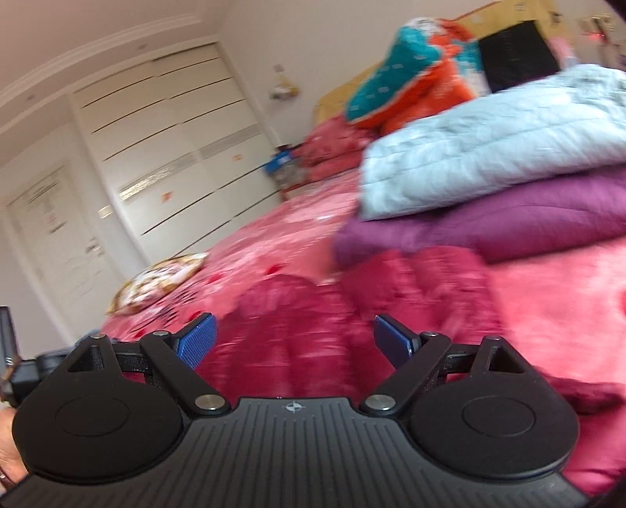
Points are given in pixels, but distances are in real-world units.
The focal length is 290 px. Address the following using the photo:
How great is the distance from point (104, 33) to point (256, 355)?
2816 mm

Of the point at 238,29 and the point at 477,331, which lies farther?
the point at 238,29

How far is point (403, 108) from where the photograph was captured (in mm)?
1072

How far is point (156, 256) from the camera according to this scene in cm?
222.2

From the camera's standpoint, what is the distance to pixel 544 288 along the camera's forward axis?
7.15 inches

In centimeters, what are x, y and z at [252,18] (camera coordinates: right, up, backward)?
(-39.3, 205.9, -200.7)

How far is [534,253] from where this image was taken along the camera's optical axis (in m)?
0.22

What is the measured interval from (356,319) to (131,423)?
18.7 centimetres

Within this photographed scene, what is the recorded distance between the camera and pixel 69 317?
2.19 m

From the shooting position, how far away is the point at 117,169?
2040 millimetres

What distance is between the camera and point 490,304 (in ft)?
0.57

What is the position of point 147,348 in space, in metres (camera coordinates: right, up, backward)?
(-0.046, -0.031, -0.078)

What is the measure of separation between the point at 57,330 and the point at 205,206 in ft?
6.60

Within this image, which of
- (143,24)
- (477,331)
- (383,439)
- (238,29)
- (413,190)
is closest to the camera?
(383,439)

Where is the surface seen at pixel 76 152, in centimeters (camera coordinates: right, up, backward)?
(-220.6, 95.8, -220.8)

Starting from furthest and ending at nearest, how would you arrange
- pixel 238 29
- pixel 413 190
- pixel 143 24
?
pixel 238 29
pixel 143 24
pixel 413 190

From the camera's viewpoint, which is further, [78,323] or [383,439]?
[78,323]

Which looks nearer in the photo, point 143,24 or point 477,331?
point 477,331

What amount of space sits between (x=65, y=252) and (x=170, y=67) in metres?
2.07

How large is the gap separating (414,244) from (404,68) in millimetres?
917

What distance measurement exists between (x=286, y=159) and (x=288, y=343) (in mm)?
2435

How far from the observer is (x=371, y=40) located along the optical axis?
147.8cm

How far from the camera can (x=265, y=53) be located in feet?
7.20
